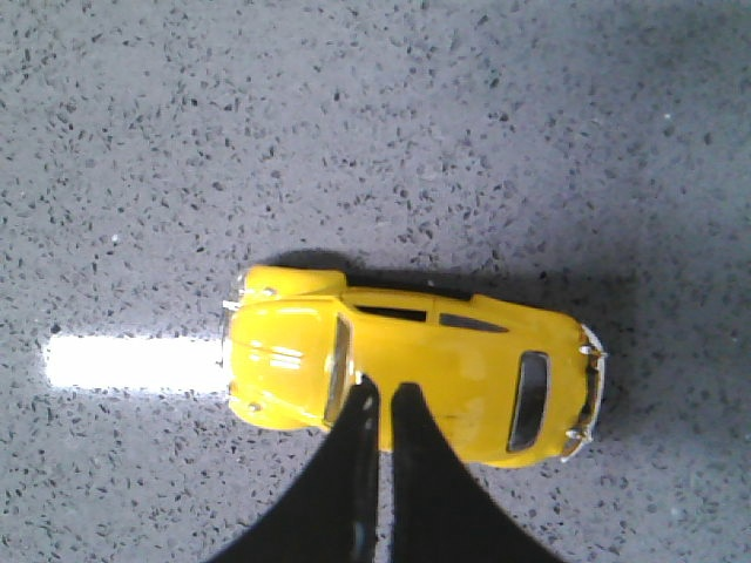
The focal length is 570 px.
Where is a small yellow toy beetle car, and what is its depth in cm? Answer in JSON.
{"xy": [509, 374], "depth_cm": 14.7}
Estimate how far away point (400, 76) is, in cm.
17.9
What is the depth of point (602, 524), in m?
0.179
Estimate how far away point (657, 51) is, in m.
0.172
